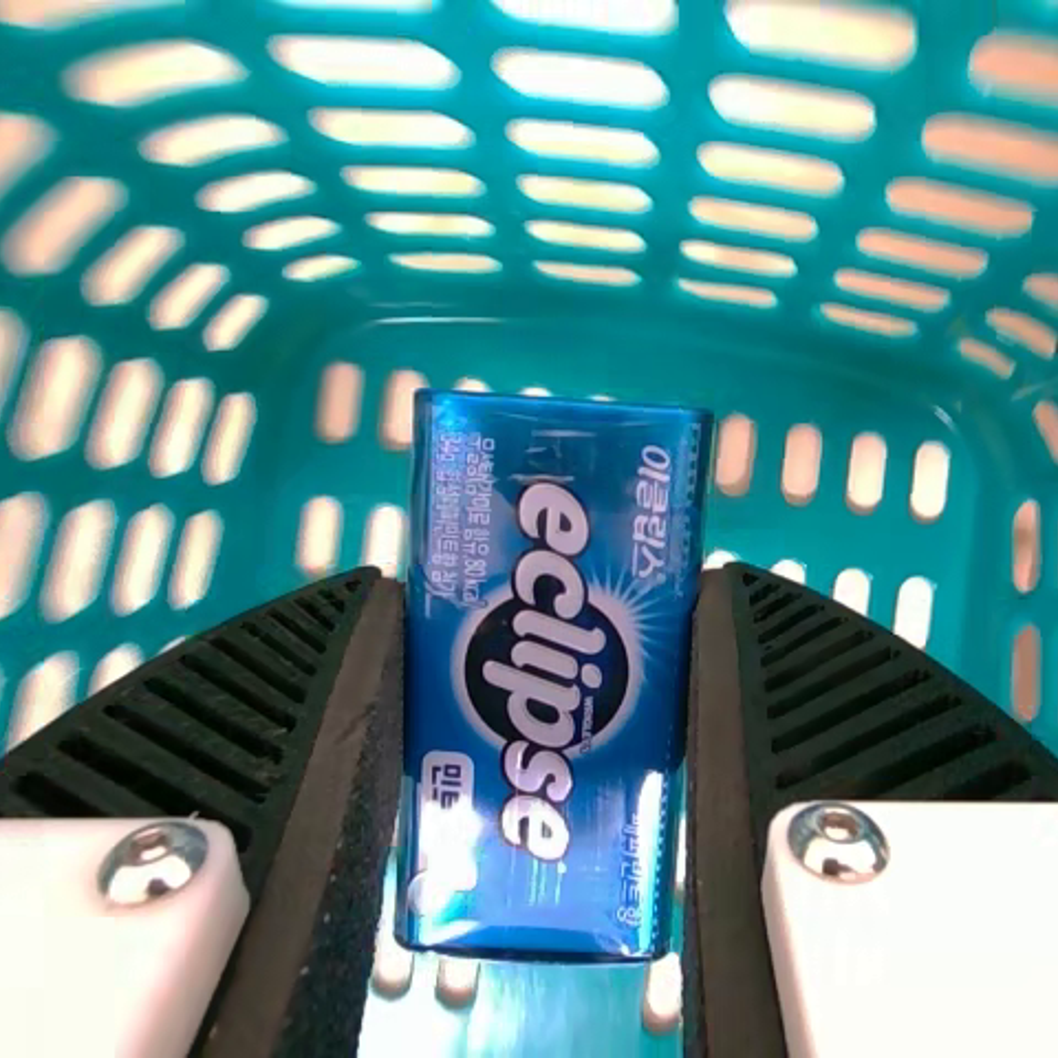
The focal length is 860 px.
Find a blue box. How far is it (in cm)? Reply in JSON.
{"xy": [556, 508], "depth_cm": 11.2}
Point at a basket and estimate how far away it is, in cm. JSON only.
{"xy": [968, 258], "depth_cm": 16.9}
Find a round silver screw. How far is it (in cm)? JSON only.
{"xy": [159, 858], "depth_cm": 6.6}
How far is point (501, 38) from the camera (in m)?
0.130
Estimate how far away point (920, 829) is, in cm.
6.7
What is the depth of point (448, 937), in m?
0.113
